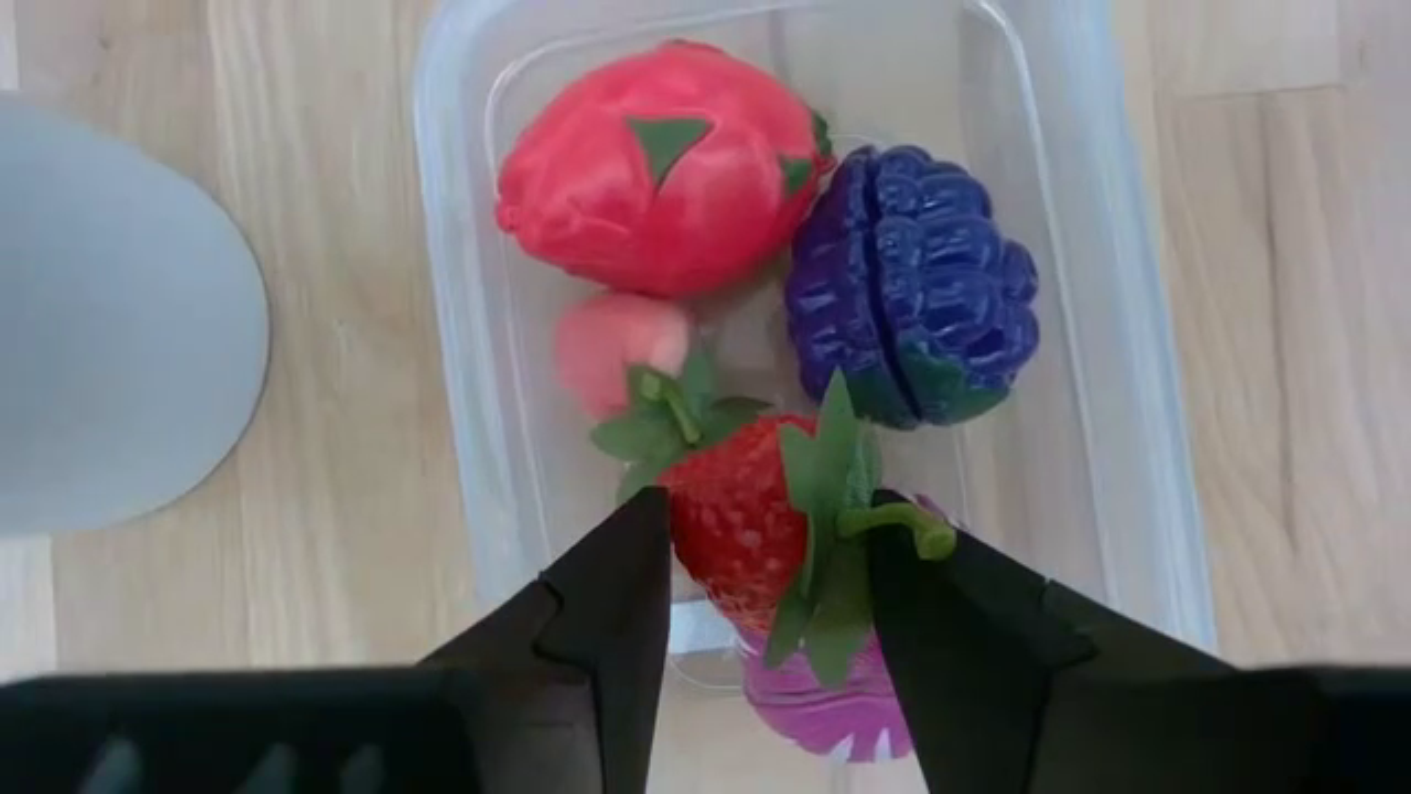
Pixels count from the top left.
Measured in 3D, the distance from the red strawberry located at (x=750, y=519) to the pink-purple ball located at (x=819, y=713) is 42 mm.
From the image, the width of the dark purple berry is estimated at 48 mm.
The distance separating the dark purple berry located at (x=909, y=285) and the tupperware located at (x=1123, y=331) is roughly 81 mm.
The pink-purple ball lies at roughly 121 mm from the camera.
